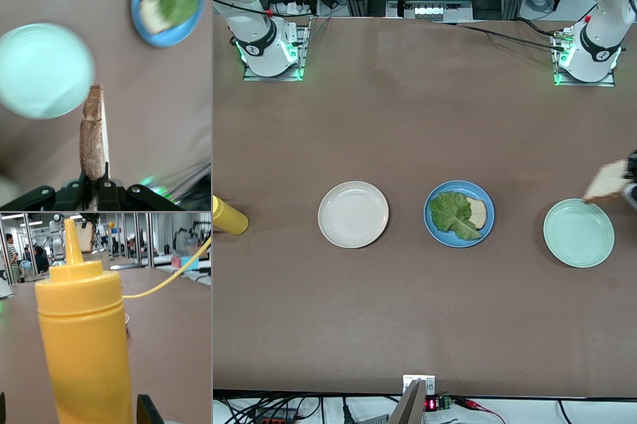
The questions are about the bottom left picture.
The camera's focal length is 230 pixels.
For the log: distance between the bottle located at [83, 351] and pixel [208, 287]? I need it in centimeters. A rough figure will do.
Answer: 82 centimeters
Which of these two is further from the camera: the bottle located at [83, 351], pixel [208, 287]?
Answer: Pixel [208, 287] sits farther back.
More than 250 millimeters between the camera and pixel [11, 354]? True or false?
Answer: true
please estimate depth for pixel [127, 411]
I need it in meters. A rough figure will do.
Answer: It's roughly 0.17 meters from the lens.
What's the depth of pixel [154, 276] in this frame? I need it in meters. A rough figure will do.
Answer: 1.29 meters from the camera.
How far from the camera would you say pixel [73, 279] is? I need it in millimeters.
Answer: Somewhere near 135 millimeters.
